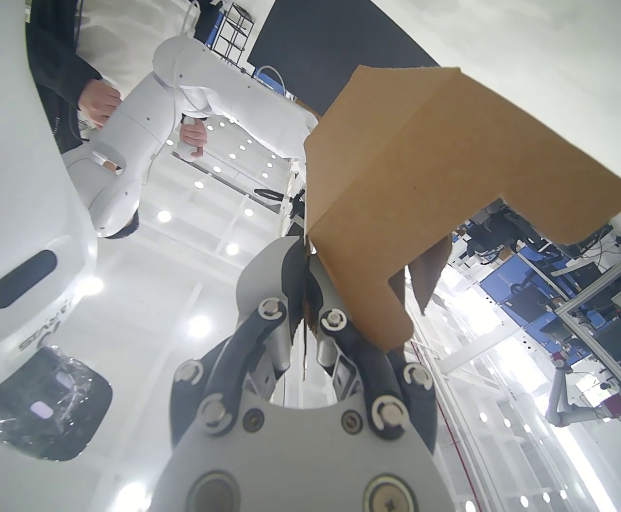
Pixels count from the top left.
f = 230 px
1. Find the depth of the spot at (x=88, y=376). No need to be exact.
39 cm
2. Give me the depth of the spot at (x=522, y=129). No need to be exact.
6 cm
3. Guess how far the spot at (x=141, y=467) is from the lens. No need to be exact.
403 cm
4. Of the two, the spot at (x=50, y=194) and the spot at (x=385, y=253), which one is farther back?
The spot at (x=50, y=194)
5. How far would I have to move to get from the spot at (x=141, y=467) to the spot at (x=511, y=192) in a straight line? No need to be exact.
643 cm
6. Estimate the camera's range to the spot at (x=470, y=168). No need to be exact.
7 cm
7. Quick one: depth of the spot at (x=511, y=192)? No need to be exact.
6 cm
